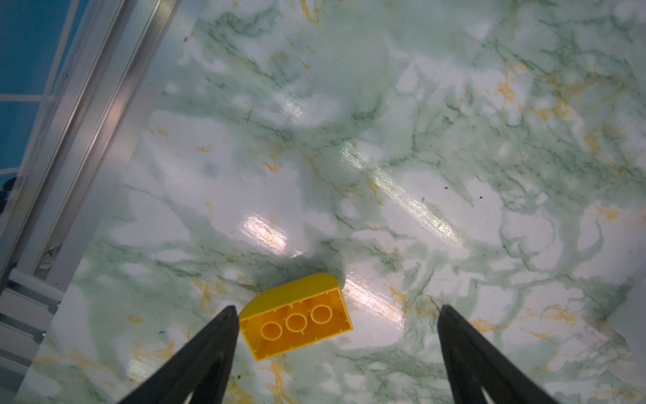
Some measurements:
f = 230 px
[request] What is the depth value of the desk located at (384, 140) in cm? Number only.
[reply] 13.8
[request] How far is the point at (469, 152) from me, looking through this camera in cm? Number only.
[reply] 14.3
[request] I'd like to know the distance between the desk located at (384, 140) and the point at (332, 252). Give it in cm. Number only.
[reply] 7.6
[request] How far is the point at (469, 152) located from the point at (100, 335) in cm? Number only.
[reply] 27.2
